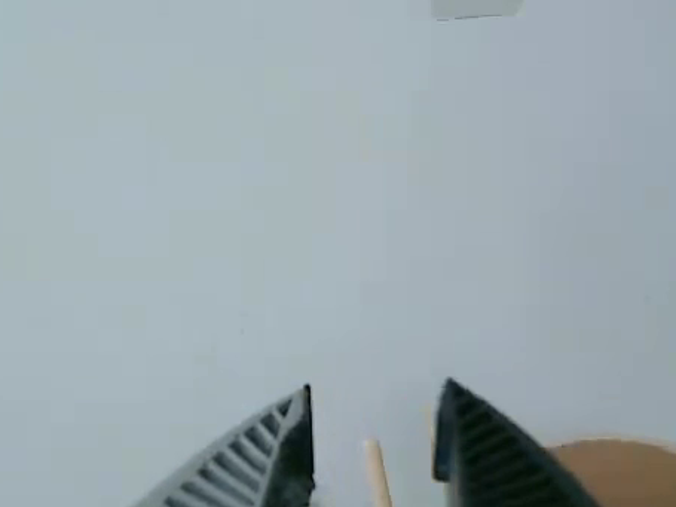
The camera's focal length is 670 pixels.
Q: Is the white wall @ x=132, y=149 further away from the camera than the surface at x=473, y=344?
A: No
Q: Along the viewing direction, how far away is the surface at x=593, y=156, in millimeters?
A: ~410 millimeters
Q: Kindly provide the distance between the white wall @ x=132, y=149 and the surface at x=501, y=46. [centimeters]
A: ~21.2 centimeters
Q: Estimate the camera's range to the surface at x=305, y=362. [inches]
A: ~16.6 inches
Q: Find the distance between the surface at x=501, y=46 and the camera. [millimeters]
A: ~384 millimeters
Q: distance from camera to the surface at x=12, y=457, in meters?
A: ~0.406 meters
